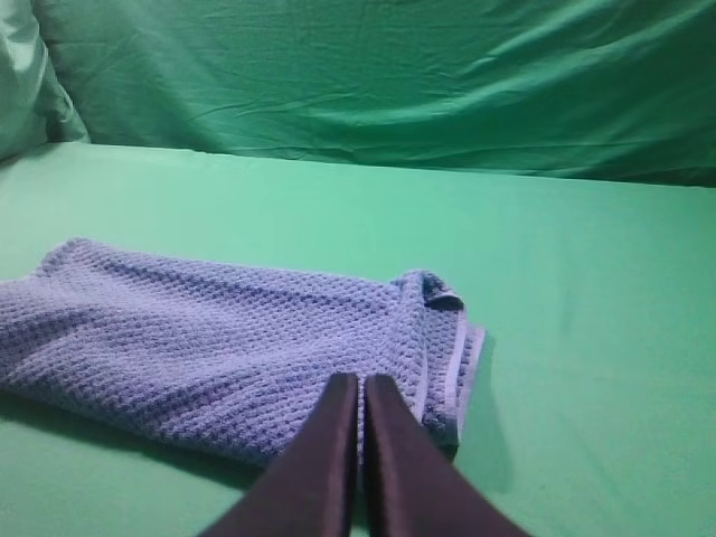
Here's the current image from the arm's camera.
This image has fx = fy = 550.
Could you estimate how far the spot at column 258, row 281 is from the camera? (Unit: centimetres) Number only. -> 49.2
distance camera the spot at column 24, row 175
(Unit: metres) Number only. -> 0.870
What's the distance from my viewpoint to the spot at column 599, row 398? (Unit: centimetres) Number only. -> 38.7
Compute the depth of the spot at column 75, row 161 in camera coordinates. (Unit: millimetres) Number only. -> 905
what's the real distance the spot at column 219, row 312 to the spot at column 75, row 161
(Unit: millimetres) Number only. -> 582
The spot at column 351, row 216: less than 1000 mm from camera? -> Yes.
